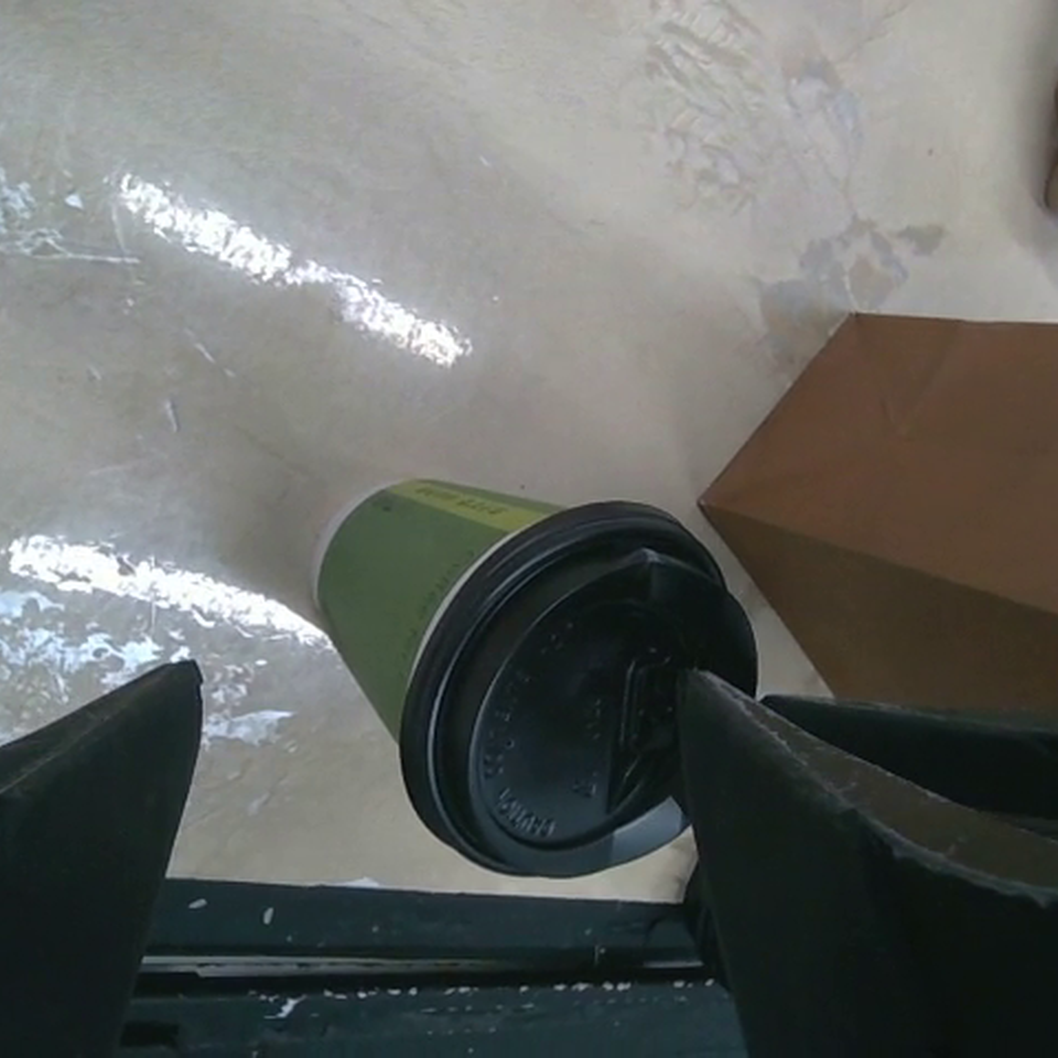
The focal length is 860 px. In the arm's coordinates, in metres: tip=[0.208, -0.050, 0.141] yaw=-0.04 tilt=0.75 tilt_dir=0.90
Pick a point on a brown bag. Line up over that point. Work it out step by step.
Brown bag: pixel (946, 508)
Spot straight below the gripper: (239, 516)
Offset right in the image: about 0.204 m
Offset up in the image: about 0.000 m
Image right, in the arm's axes = (cos(yaw), sin(yaw)) = (cos(-0.04), sin(-0.04)) = (0.999, -0.040)
Image up, in the arm's axes = (-sin(yaw), cos(yaw)) = (0.040, 0.999)
Move = offset right * image right + offset up * image up = 0.204 * (0.999, -0.040) + 0.000 * (0.040, 0.999) = (0.204, -0.008) m
New position = tip + move = (0.208, -0.050) + (0.204, -0.008) = (0.412, -0.058) m
Distance to move = sqrt(0.204^2 + (-0.008)^2) = 0.204 m
Lined up to begin with (within 0.02 m)? 0.204 >= 0.02, so no
